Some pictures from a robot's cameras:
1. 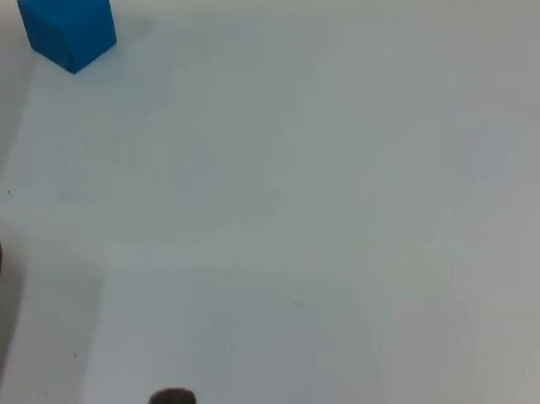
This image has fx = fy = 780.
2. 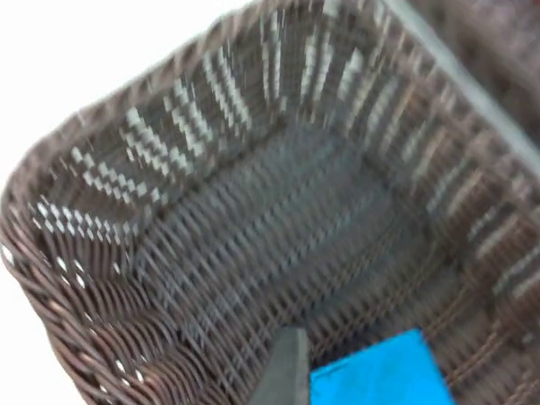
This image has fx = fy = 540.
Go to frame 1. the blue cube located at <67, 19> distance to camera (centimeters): 57.6
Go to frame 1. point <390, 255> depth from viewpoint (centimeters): 51.1
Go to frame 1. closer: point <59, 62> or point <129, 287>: point <129, 287>
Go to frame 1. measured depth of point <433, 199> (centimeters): 54.0
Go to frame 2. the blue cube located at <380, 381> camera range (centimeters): 20.1
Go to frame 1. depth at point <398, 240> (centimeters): 51.9
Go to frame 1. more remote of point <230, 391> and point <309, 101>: point <309, 101>
